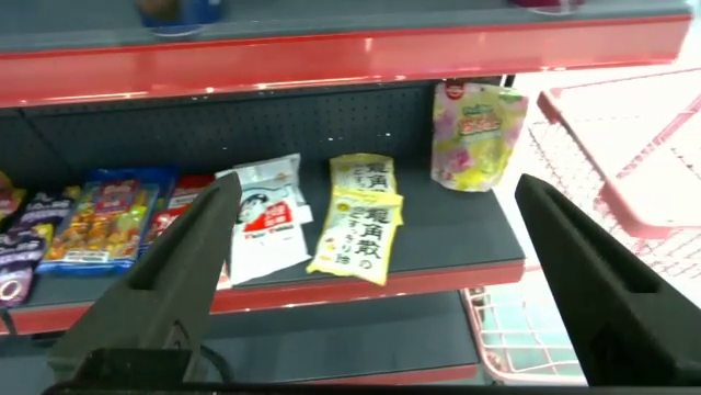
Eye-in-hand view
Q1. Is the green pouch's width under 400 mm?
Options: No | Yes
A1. Yes

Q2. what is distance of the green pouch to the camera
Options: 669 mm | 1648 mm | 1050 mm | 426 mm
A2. 669 mm

